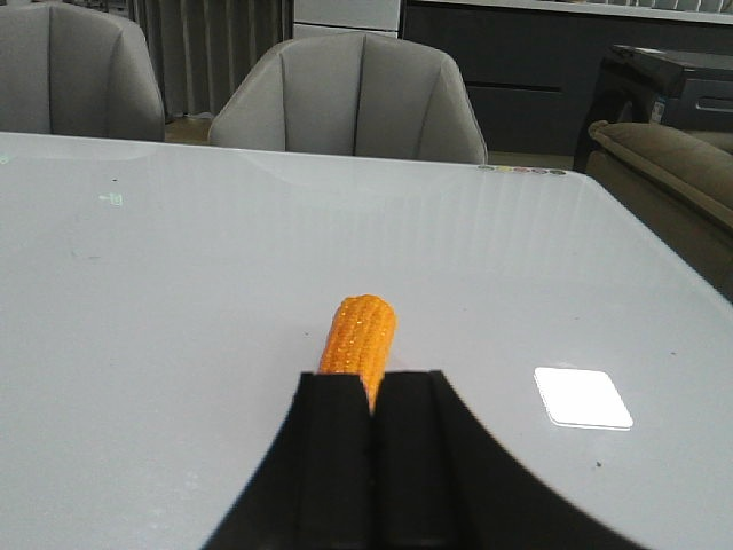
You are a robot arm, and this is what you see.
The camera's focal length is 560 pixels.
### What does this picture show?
A dark gripper is reaching toward an orange, corn-like object on a white table.

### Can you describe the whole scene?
A white table fills most of the view, with a bumpy orange object near the middle and dark gripper jaws in front of it. Grey padded chairs stand along the far side of the table, and a brownish cushioned seat is on the right. Dark cabinets and a black box-shaped item are in the background.

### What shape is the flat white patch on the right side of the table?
It is a four-sided shape, like a square with rounded corners.

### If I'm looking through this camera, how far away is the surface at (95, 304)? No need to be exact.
~463mm

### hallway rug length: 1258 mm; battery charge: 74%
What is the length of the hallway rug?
The hallway rug is 1258 mm long.

